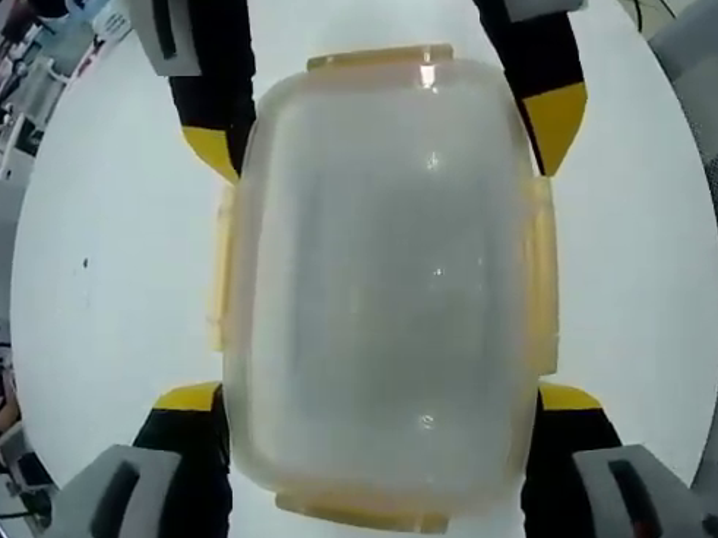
Is the point at (x=142, y=317) nearer the camera than the point at (x=152, y=84), or is it the reverse? The point at (x=142, y=317).
From the camera, how far is the point at (x=174, y=328)? Roughly 0.201 metres from the viewpoint.
am i right that the point at (x=149, y=358) is further from camera than the point at (x=356, y=227)
Write 1 for yes and 0 for no. 1
Is the point at (x=442, y=21) more distant from the camera than 0.3 metres? Write 1 for yes and 0 for no. 0
What's the distance from my viewpoint to the point at (x=595, y=24)? Estimated at 0.144 metres.
Distance, the point at (x=174, y=328) to the point at (x=442, y=21)? 0.314 metres
